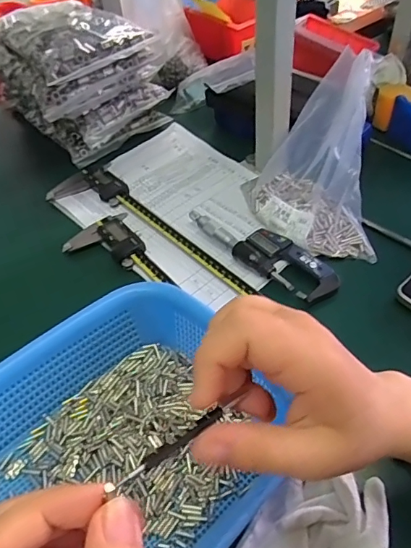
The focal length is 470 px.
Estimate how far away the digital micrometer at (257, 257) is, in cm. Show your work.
Edge pixels: (199, 208), (331, 296)
Real size: about 17.7 cm
Size in the image = sqrt((331 - 199)^2 + (296 - 208)^2) = 159 px
Distance from the camera = focal length * real size / size in the image = 470 * 17.7 / 159 = 52.3 cm
